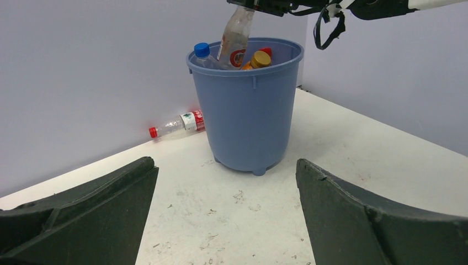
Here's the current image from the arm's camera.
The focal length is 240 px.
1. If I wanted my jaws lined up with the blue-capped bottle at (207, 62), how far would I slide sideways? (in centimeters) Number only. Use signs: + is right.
-5.0
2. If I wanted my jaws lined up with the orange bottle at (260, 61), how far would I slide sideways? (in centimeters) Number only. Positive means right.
+5.9
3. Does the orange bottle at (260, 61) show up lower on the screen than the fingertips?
no
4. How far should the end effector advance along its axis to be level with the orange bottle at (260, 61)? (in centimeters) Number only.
34.8
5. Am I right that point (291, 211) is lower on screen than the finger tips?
yes
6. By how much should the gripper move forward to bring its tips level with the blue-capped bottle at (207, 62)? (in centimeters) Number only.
33.5
